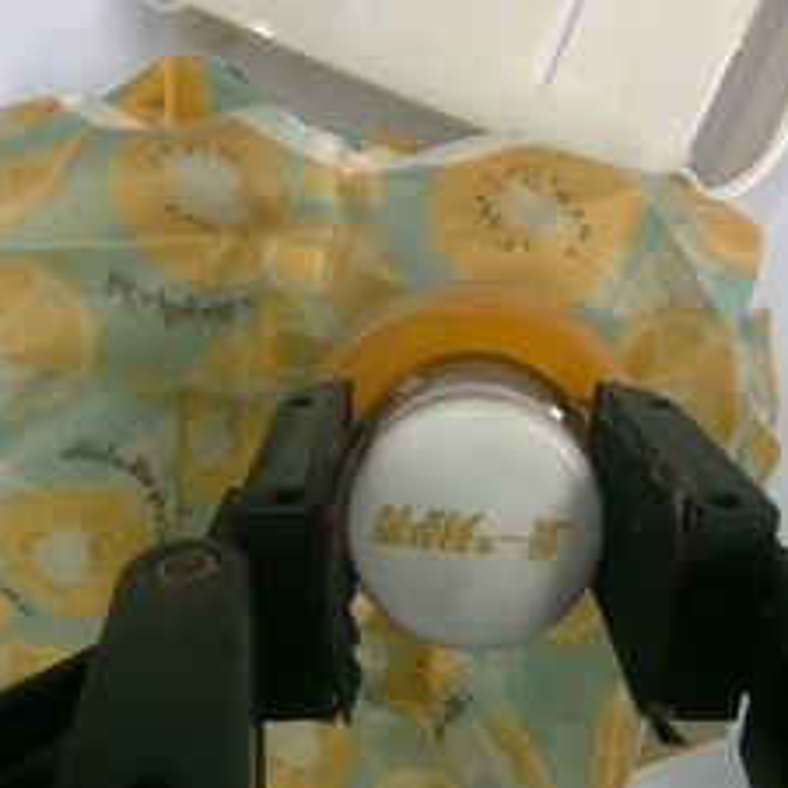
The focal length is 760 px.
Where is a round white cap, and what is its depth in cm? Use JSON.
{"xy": [471, 506], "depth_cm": 9.0}
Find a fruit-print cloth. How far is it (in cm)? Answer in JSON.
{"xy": [162, 236], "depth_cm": 16.8}
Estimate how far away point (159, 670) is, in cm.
6.0
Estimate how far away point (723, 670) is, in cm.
7.8
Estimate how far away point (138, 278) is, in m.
0.17
